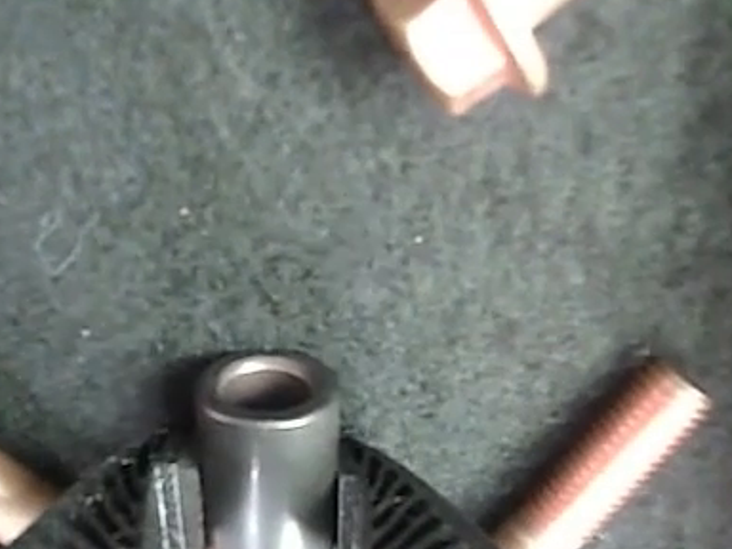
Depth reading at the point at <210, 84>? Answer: 10.6 centimeters
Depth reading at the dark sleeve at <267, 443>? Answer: 10.9 centimeters
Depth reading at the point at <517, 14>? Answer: 10.0 centimeters
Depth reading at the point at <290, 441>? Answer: 11.0 centimeters
